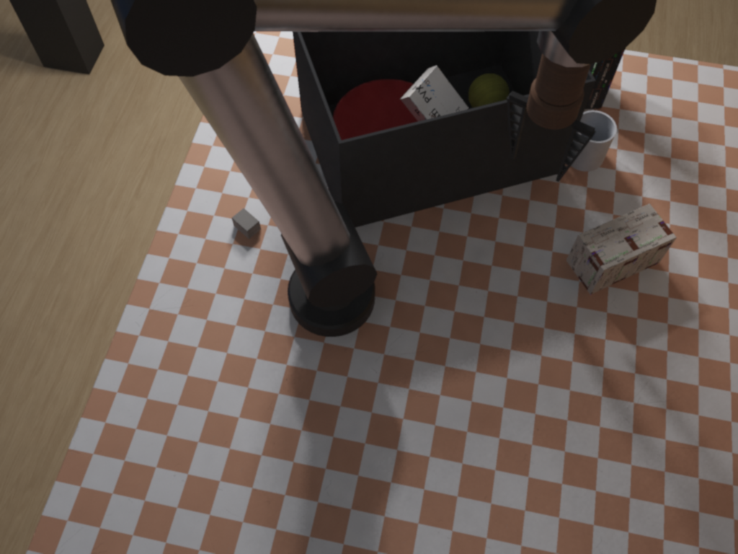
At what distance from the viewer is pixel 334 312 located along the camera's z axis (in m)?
1.100

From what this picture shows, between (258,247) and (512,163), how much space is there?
1.389ft

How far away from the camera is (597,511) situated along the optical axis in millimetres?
1001

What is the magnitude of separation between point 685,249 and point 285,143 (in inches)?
29.14

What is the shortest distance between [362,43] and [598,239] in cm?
49.0

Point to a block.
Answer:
(246,223)

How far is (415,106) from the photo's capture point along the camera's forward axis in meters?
1.177

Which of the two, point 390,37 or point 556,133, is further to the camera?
point 390,37

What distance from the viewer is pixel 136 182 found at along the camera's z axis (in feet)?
6.944

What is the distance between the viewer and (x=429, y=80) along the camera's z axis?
1.185 m

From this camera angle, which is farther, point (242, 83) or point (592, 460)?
point (592, 460)

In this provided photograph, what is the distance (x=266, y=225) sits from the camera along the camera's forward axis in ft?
3.979

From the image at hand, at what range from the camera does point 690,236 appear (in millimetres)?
1206

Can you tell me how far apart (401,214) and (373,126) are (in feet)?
0.599

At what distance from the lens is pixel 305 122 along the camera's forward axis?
130.3 cm

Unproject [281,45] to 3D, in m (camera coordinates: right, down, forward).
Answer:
(-0.163, -0.429, 1.402)

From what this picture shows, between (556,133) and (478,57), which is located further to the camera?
(478,57)

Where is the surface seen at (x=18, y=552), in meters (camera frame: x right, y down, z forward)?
(-0.765, 0.600, 1.645)
